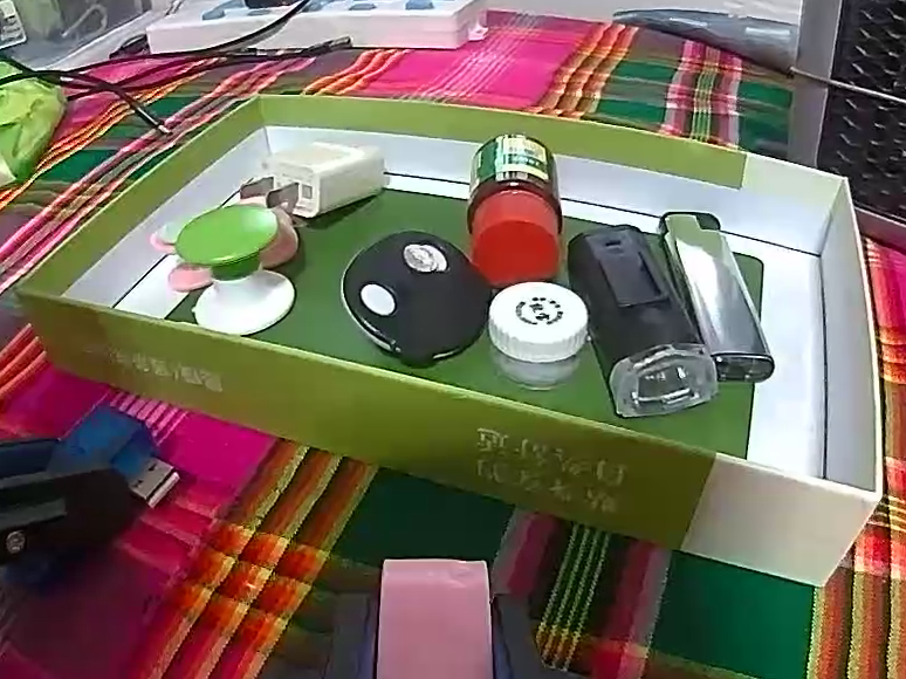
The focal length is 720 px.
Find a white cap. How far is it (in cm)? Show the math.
Pixel: (535, 320)
Opposite edges: (489, 322), (588, 322)
Apparent span = 588 - 489 = 99 px
Real span ≈ 2.6 cm
Depth = focal length × real span / apparent span = 720 × 2.6 / 99 = 18.9 cm
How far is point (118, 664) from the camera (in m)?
0.148
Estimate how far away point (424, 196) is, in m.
0.269
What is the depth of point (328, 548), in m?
0.167
